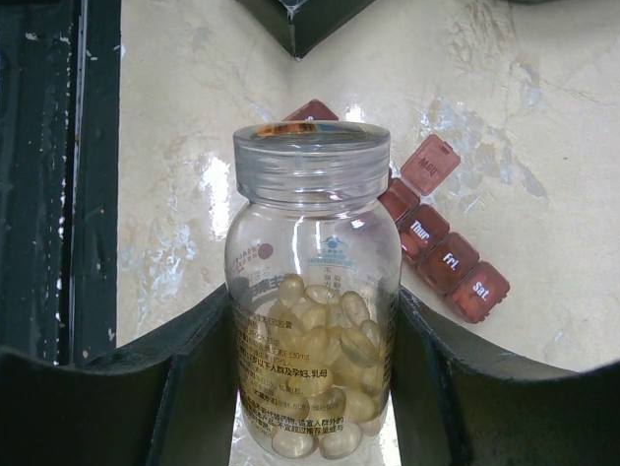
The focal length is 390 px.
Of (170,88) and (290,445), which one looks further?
(170,88)

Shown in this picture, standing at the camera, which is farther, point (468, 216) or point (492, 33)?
point (492, 33)

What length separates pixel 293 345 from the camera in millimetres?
100

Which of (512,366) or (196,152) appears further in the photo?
(196,152)

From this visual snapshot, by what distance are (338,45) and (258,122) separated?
0.10 meters

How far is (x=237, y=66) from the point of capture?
333 mm

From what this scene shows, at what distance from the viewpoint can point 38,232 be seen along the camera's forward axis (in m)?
0.30

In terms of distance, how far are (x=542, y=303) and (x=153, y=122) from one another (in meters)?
0.34

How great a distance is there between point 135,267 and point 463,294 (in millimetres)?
241

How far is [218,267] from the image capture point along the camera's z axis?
295mm

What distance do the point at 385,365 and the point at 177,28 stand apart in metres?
0.35

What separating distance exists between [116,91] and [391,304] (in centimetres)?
32.4

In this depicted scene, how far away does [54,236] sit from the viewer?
0.30 meters

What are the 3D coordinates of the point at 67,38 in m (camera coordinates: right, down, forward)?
(-0.211, -0.169, 0.341)

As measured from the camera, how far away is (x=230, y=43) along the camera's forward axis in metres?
0.34

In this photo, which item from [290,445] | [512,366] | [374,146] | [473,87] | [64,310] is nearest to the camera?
[512,366]

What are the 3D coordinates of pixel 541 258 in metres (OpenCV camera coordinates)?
(0.176, 0.019, 0.287)

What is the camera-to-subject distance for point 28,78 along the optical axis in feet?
1.09

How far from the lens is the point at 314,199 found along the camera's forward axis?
8.8 centimetres

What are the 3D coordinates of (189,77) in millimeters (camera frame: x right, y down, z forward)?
(-102, -132, 332)

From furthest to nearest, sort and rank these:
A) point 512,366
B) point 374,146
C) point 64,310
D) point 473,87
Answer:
point 473,87, point 64,310, point 374,146, point 512,366

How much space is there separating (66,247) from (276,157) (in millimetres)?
283

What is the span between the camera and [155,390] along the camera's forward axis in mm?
62
